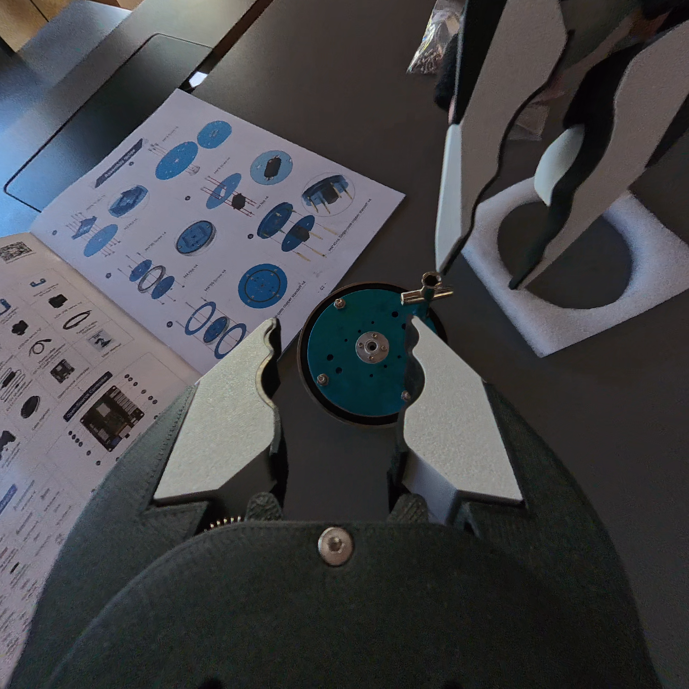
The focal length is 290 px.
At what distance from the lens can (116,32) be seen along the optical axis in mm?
360

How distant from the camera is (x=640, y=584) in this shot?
0.490 ft

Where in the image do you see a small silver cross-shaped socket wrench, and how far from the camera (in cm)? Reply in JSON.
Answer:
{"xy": [426, 292], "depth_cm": 13.9}

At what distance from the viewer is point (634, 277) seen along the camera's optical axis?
190 millimetres

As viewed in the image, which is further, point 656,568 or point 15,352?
point 15,352

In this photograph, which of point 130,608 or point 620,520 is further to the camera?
point 620,520

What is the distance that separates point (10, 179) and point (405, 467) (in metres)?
0.476

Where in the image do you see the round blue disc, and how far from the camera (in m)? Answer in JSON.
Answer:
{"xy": [350, 369], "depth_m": 0.175}

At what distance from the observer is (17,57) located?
115.5 centimetres

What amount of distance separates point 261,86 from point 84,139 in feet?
0.646

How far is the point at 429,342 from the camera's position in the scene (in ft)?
0.362

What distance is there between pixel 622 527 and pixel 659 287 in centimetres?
14.4

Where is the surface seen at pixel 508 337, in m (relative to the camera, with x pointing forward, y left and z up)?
(0.194, -0.110, 0.005)

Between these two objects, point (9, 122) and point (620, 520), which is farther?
point (9, 122)

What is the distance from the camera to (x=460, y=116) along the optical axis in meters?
0.116

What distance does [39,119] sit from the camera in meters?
0.327

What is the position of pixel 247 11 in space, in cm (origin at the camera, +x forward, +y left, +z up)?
(34.0, 11.4, 39.2)

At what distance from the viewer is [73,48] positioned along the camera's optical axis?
1122mm

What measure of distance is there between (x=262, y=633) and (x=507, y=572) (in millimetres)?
39
